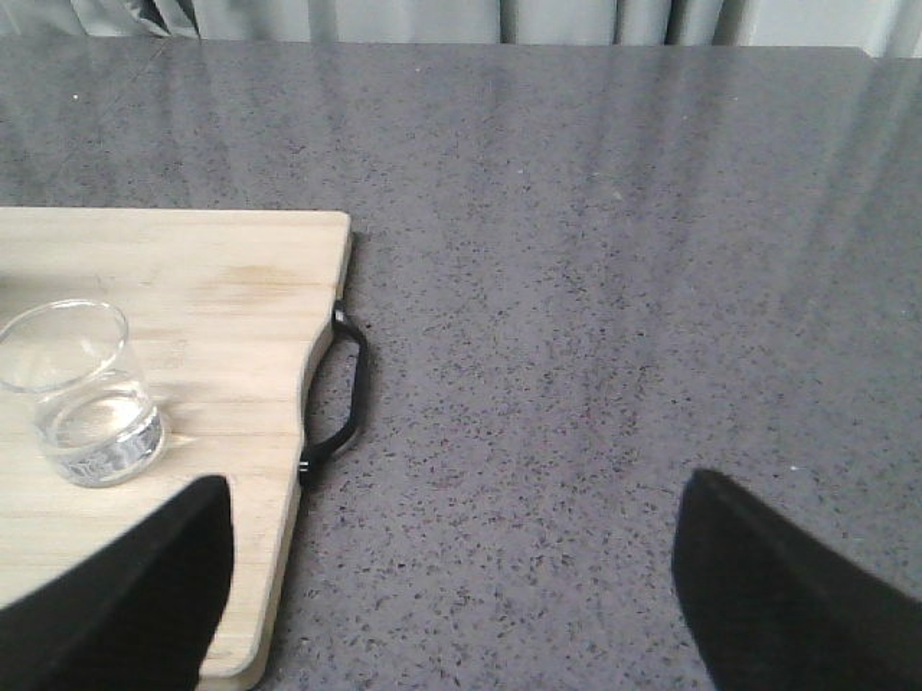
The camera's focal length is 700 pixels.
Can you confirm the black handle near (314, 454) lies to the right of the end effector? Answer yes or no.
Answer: no
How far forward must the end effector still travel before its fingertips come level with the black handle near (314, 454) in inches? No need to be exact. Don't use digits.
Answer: seven inches
